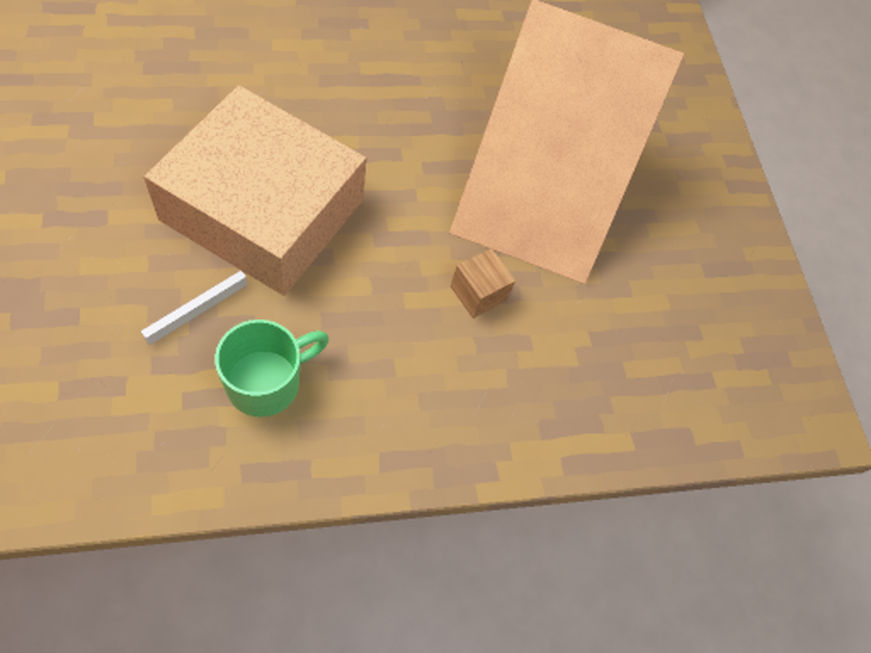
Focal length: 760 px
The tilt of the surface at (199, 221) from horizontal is 90 deg.
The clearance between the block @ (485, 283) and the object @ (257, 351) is 0.155 metres.
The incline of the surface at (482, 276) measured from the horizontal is 0 deg.
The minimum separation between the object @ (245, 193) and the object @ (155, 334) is 0.008 metres.
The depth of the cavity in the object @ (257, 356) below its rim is 0.062 metres.
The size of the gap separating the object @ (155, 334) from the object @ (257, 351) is 0.064 metres.
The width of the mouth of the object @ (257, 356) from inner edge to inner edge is 0.071 metres.
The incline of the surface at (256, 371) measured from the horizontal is 0 deg.
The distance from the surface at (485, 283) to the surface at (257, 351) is 0.244 metres.
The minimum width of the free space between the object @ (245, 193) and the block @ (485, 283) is 0.140 metres.
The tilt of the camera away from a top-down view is 28 deg.
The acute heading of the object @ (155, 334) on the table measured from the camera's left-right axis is 41 deg.
